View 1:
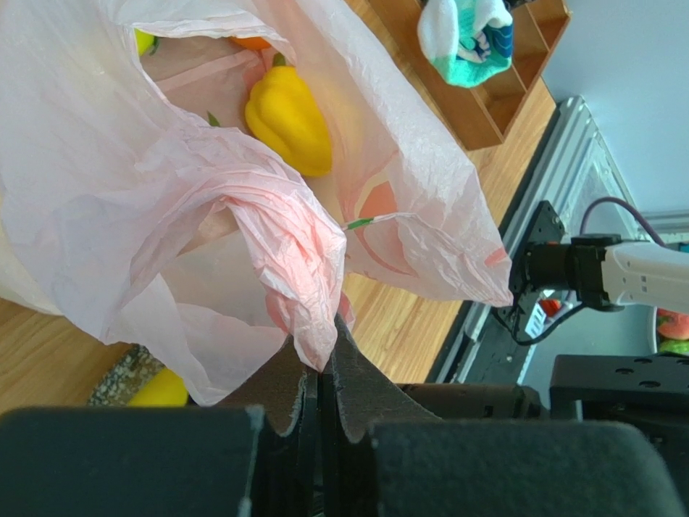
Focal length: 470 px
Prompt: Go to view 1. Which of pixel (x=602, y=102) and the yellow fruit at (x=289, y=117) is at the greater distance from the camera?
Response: Pixel (x=602, y=102)

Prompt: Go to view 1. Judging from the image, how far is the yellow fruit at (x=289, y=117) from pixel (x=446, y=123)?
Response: 26.0 cm

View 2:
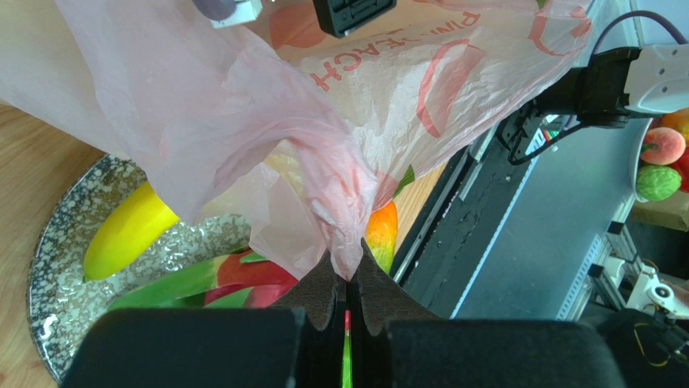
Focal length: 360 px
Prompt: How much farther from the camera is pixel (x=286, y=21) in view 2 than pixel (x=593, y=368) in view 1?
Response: 10.3 cm

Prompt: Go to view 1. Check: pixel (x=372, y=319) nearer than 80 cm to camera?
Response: Yes

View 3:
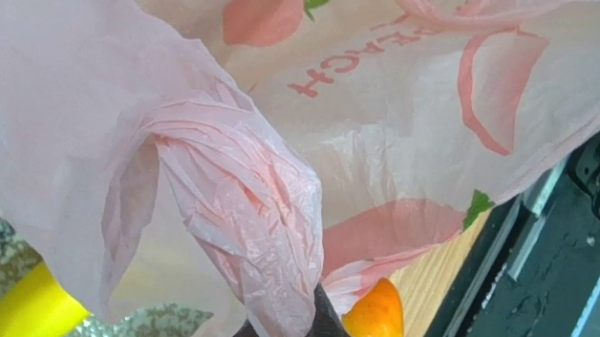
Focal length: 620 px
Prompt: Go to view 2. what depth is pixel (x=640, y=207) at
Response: 275.0 cm

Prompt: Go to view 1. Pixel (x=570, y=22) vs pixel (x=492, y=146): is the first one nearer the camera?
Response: No

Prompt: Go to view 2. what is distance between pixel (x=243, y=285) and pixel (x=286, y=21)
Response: 20.6 cm

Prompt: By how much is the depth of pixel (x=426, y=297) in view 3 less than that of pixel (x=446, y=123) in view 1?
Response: 11.5 cm

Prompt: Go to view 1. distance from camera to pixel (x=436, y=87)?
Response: 53.6 cm

